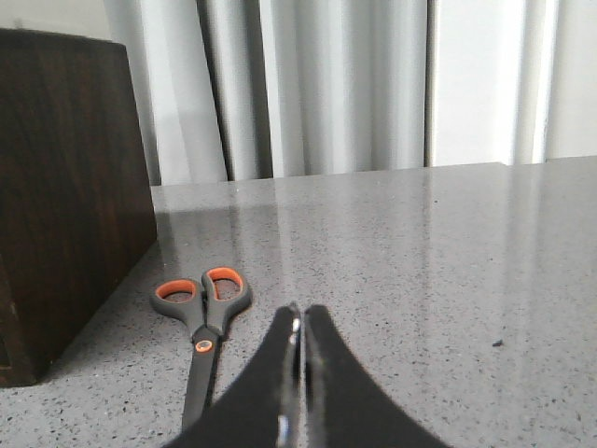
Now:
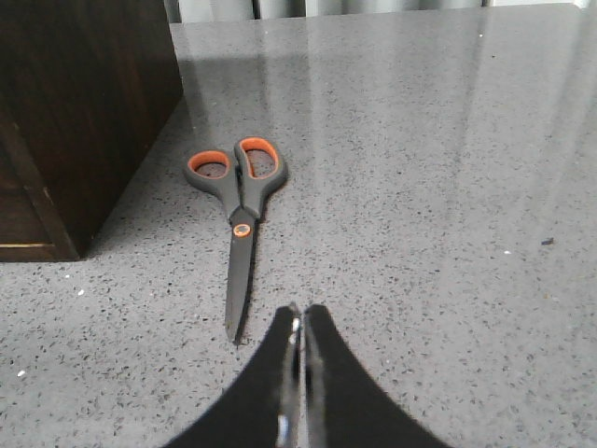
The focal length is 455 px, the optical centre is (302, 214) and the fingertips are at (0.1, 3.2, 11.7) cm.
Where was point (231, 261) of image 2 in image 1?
[191, 375]
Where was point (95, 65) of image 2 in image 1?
[77, 202]
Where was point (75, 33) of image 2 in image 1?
[63, 173]
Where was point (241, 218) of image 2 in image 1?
[203, 336]
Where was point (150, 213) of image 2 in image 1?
[113, 338]
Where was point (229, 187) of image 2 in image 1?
[194, 309]
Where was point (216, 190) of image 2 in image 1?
[181, 314]
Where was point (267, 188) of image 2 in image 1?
[231, 308]
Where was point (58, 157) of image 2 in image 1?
[29, 276]
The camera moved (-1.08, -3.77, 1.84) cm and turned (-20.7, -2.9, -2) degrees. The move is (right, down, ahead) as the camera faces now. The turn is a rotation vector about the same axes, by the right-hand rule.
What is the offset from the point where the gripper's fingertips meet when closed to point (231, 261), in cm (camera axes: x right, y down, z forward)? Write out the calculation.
Match in image 1: (191, 375)
Lens distortion: small
With the camera's turn undone = (191, 375) rotated by (20.7, 2.9, 2) degrees = (218, 200)
Disparity in y = 200 − 261 = -61 px
Pixels from centre = 200 − 214 = -14 px
Depth = (focal length × move down − pixels from centre × move ahead) / disparity = (455 × (-3.77) − (-14) × 1.84) / (-61) = (-1715.35 − (-25.76)) / (-61) = -1689.59 / (-61) = 27.7 cm
Right of the camera = (x − centre x) × depth / focal length = (231 − 302) × 27.7 / 455 = -4.3 cm
Down from the camera = (y − centre y) × depth / focal length = (261 − 214) × 27.7 / 455 = 2.9 cm
From the fingertips = (right, down, depth) − fingertips = (-4.3, 2.9, 27.7) − (0.1, 3.2, 11.7) = (-4.4, -0.3, 16.0) cm
Would the fingertips close on that exact spot? no
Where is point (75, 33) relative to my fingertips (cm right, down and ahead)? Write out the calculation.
Match in image 1: (63, 173)
Lens distortion: small
With the camera's turn undone = (63, 173) rotated by (20.7, 2.9, 2) degrees = (73, -12)
Disparity in y = -12 − 33 = -45 px
Pixels from centre = -12 − 214 = -226 px
Depth = (focal length × move down − pixels from centre × move ahead) / disparity = (455 × (-3.77) − (-226) × 1.84) / (-45) = (-1715.35 − (-415.84)) / (-45) = -1299.51 / (-45) = 28.9 cm
Right of the camera ≈ -14.2 cm
Down from the camera ≈ -11.4 cm
From the fingertips = (right, down, depth) − fingertips = (-14.2, -11.4, 28.9) − (0.1, 3.2, 11.7) = (-14.3, -14.6, 17.2) cm
Would the fingertips close on that exact spot? no
